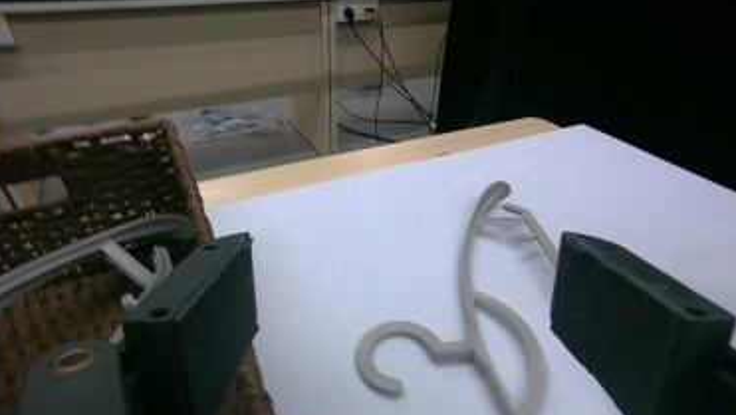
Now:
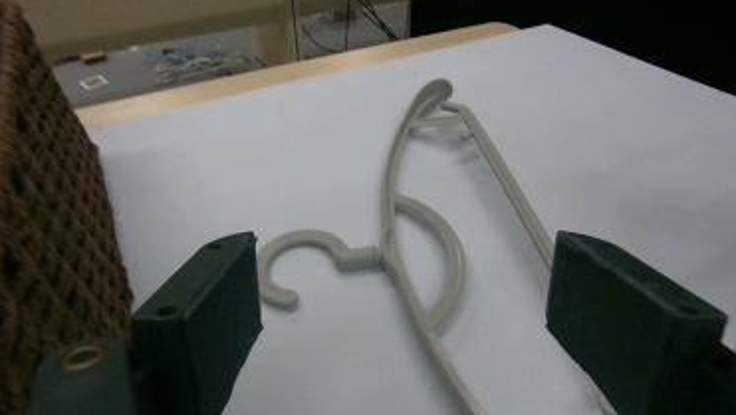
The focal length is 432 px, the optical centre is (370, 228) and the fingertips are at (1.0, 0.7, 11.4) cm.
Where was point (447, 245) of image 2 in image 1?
[526, 342]
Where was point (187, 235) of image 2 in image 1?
[294, 319]
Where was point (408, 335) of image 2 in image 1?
out of view
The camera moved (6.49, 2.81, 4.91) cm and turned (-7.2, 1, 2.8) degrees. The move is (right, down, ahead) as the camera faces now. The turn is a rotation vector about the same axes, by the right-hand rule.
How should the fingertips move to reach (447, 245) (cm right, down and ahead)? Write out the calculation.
Match in image 1: (526, 342)
Lens distortion: small
Corrected for the turn = (526, 342) rotated by (7.2, -1, -2.8) degrees = (518, 278)
Parallax in x = 518 - 447 = 71 px
Pixels from centre = 518 - 370 = 148 px
Depth = (focal length * move right - pixels from centre * move ahead) / parallax = (432 * 6.49 - 148 * 4.91) / 71 = (2803.68 - 726.68) / 71 = 2077 / 71 = 29.3 cm
Right of the camera = (x - centre x) * depth / focal length = (447 - 370) * 29.3 / 432 = 5.2 cm
Down from the camera = (y - centre y) * depth / focal length = (245 - 228) * 29.3 / 432 = 1.2 cm
From the fingertips = (right, down, depth) - fingertips = (5.2, 1.2, 29.3) - (1.0, 0.7, 11.4) = (4.2, 0.5, 17.9) cm
Between the fingers? no
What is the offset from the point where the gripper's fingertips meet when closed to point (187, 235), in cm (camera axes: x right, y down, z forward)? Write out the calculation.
Match in image 1: (294, 319)
Lens distortion: small
Corrected for the turn = (294, 319) rotated by (7.2, -1, -2.8) degrees = (291, 267)
Parallax in x = 291 - 187 = 104 px
Pixels from centre = 291 - 370 = -79 px
Depth = (focal length * move right - pixels from centre * move ahead) / parallax = (432 * 6.49 - (-79) * 4.91) / 104 = (2803.68 - (-387.89)) / 104 = 3191.57 / 104 = 30.7 cm
Right of the camera = (x - centre x) * depth / focal length = (187 - 370) * 30.7 / 432 = -13.0 cm
Down from the camera = (y - centre y) * depth / focal length = (235 - 228) * 30.7 / 432 = 0.5 cm
From the fingertips = (right, down, depth) - fingertips = (-13.0, 0.5, 30.7) - (1.0, 0.7, 11.4) = (-14.0, -0.2, 19.3) cm
Between the fingers? no
